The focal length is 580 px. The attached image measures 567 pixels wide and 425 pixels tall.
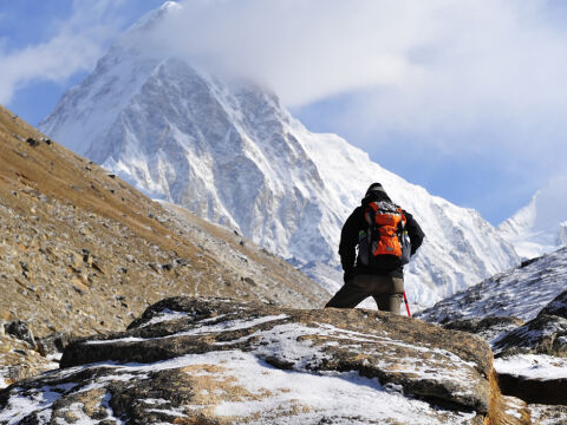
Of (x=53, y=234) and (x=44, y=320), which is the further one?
(x=53, y=234)

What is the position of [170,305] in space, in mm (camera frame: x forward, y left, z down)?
(9473, 1836, 1510)

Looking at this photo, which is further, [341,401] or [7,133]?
[7,133]

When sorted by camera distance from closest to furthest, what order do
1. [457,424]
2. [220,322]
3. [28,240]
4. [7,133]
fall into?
[457,424] → [220,322] → [28,240] → [7,133]

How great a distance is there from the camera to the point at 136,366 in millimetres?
6590

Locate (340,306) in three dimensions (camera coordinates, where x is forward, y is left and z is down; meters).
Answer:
(8.61, -0.85, 1.39)

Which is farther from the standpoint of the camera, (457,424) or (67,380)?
(67,380)

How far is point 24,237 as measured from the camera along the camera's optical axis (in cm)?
2872

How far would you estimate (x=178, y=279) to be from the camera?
4311 centimetres

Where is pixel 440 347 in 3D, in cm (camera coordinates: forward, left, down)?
(654, -176, 152)

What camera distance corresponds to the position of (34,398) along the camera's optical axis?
238 inches

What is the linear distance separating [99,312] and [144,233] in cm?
2282

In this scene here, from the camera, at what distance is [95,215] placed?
4538 centimetres

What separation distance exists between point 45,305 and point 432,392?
21.0m

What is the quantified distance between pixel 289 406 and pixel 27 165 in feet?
160

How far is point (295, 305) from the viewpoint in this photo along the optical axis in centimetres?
7119

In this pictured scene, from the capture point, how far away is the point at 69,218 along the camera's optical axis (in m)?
39.3

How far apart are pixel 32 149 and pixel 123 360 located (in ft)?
186

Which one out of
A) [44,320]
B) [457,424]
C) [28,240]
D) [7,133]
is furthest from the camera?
[7,133]

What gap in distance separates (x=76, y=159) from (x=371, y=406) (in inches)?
2780

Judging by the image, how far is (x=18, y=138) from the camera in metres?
57.7

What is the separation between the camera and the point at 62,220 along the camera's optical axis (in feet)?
123

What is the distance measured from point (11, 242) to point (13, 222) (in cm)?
311
